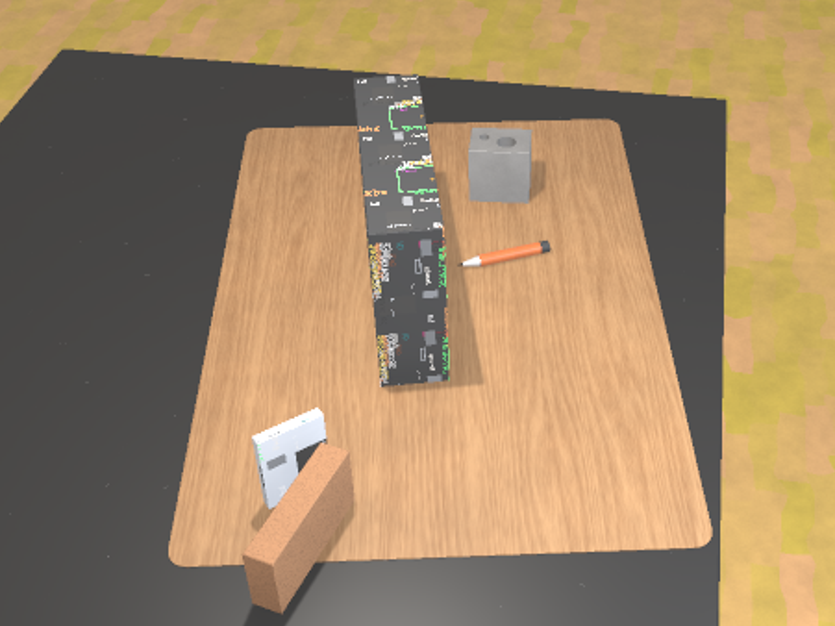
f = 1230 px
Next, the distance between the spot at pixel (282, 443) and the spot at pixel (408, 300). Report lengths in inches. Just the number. 6.6
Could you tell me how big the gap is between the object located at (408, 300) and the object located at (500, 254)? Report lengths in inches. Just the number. 1.0
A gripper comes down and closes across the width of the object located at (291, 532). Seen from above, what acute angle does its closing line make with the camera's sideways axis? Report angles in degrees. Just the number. 27
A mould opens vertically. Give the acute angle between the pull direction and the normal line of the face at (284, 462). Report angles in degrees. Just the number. 90
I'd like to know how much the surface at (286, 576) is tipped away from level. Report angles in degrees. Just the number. 90
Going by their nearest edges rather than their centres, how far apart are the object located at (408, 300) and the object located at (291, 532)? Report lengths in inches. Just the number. 5.0
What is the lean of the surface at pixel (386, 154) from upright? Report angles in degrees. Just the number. 90
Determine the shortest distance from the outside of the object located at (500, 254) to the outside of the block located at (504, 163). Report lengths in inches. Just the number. 3.1
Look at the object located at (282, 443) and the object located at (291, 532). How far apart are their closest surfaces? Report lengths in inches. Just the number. 0.4
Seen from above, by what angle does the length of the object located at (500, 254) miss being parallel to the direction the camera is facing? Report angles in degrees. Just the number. 76
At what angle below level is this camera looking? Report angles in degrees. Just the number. 41
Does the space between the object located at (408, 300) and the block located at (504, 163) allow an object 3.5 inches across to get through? no
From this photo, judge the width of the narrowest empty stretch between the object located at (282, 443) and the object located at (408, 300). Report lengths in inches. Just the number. 4.3
